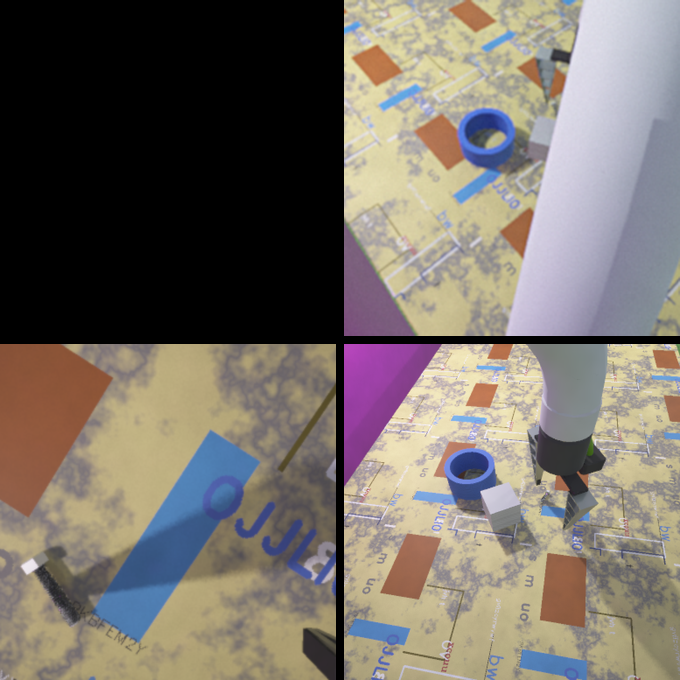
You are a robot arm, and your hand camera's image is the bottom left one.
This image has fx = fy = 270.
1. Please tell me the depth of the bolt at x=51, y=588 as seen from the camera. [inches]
Somewhere near 4.1 inches.
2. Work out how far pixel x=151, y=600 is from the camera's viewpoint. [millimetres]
I'd estimate 114 millimetres.
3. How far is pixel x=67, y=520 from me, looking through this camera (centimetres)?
10.9 centimetres.
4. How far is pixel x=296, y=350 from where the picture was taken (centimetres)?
About 10.5 centimetres.
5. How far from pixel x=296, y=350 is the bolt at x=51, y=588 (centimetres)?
Roughly 13.1 centimetres in a straight line.
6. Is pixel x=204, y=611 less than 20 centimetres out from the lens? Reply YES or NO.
YES
